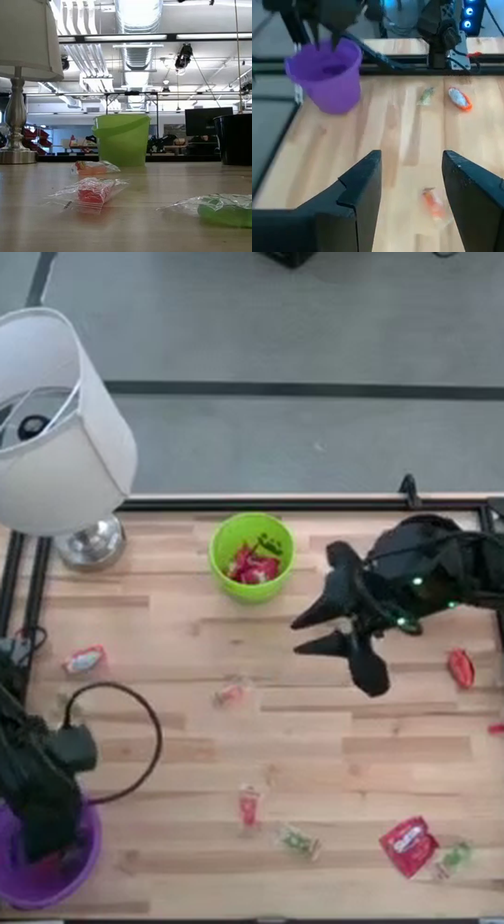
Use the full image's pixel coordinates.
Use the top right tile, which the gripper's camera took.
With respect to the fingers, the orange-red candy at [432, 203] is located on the right.
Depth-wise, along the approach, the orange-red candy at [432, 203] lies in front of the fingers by 240 millimeters.
